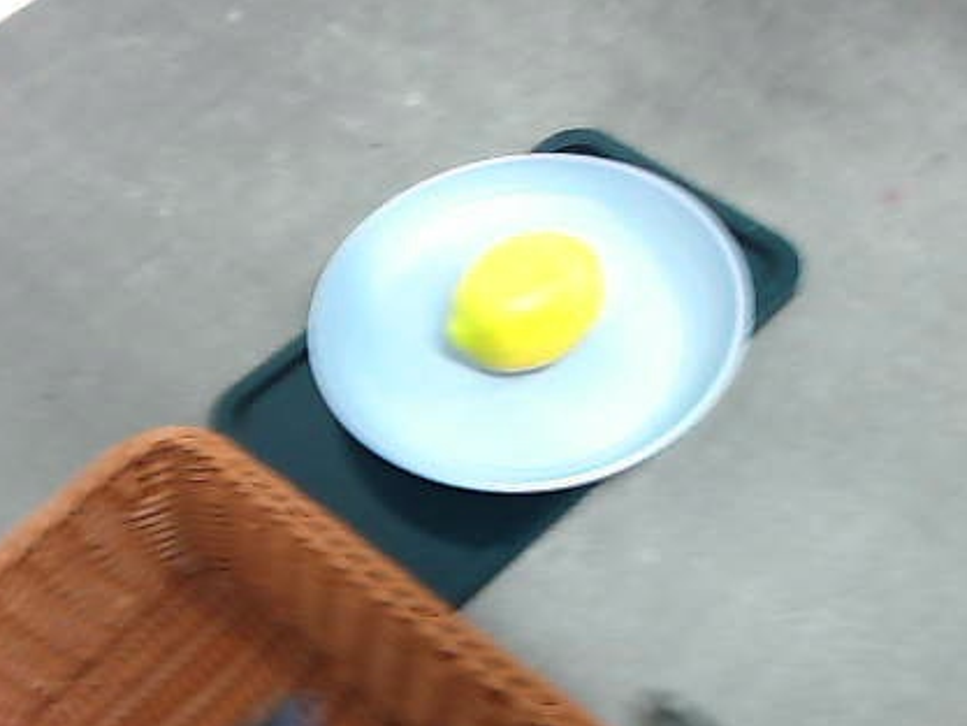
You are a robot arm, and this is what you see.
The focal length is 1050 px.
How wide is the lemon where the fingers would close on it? 5.8 centimeters
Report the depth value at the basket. 43.1 centimeters
